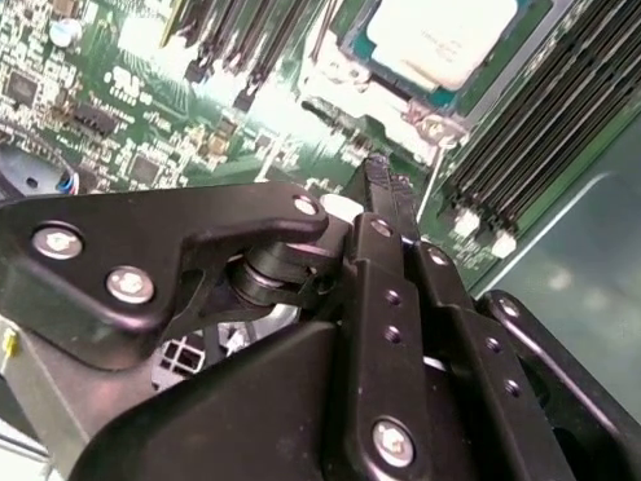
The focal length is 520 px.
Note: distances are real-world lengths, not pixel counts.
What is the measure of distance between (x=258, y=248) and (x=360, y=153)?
124 mm

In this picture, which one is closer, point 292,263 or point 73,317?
point 73,317

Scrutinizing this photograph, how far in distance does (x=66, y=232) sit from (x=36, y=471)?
0.654 ft

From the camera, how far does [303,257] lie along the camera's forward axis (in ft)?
0.360

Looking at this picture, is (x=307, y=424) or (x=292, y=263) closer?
(x=307, y=424)

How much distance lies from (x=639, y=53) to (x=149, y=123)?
0.647 ft

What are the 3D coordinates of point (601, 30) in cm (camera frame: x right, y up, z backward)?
(10.4, 7.8, -18.4)

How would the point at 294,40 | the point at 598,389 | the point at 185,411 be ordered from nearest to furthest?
the point at 185,411
the point at 598,389
the point at 294,40

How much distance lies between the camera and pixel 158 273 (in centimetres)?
7.6

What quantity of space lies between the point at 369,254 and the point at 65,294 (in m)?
0.059

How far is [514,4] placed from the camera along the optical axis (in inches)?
6.99

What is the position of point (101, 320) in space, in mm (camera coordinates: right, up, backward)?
(-28, -10, -66)

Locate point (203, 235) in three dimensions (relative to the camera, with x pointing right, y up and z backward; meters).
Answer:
(-0.020, 0.001, -0.090)

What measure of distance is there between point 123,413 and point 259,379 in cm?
1.8

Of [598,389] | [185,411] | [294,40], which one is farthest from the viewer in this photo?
[294,40]

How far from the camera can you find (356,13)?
18.8 centimetres

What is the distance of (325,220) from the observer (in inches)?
4.58

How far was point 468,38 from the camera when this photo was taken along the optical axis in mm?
184

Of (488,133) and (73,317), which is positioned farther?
(488,133)

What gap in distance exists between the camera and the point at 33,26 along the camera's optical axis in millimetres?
203

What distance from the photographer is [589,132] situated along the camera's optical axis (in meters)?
0.205

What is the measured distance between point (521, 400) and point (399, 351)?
0.071 feet

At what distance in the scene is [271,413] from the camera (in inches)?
2.64
